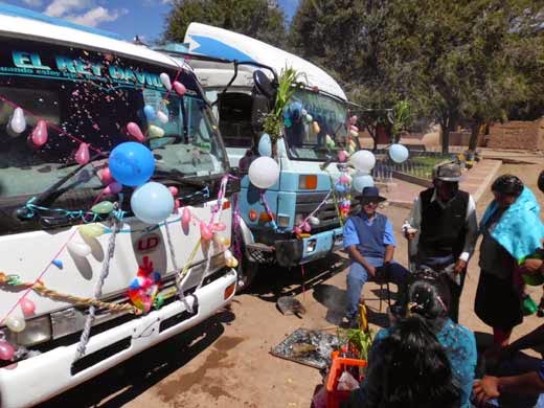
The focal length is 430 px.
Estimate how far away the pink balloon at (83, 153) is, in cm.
239.8
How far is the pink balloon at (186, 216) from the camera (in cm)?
287.5
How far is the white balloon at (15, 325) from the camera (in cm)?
192.8
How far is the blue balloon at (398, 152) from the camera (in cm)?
553.9
